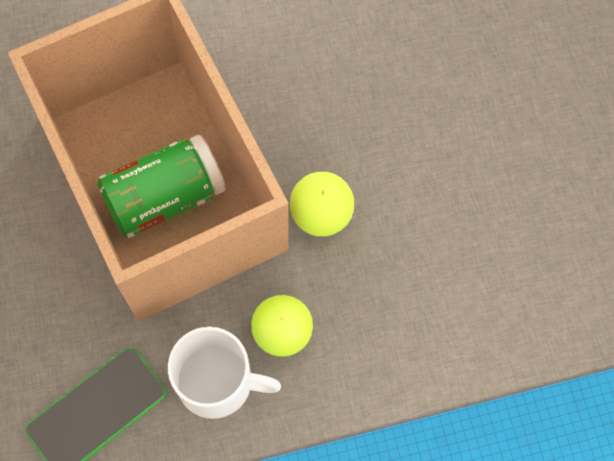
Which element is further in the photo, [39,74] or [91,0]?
[91,0]

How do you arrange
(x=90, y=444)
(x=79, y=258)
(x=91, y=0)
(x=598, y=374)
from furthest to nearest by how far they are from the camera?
(x=598, y=374) → (x=91, y=0) → (x=79, y=258) → (x=90, y=444)

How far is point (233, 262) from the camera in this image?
1215 mm

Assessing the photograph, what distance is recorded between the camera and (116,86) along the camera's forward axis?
1328mm

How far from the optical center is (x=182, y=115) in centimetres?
132.7

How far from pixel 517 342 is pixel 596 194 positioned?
21.9 centimetres

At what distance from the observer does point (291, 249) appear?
1277 mm

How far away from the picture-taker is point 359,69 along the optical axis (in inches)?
53.34

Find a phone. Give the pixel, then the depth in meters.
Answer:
(96, 409), 1.204 meters

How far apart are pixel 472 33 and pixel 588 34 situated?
0.15 meters

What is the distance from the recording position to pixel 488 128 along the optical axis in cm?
133.2

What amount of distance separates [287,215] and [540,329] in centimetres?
34.6

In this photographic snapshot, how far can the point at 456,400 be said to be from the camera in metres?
1.22

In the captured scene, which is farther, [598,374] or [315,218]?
[598,374]

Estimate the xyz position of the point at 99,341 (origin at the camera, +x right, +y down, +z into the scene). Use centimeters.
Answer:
(-24.6, 13.1, 123.8)

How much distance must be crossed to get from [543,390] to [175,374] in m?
0.92

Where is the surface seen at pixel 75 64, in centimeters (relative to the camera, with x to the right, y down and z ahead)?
(-27.4, -19.6, 123.4)

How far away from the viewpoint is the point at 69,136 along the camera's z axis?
1.31 meters

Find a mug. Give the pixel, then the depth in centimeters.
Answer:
(214, 373), 122.4 centimeters
